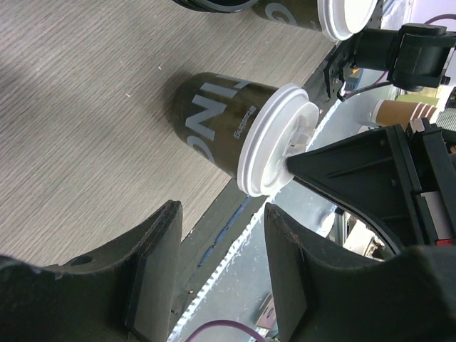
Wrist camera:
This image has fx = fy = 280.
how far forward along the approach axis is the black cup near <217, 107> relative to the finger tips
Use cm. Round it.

9

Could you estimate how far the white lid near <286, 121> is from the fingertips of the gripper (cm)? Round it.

8

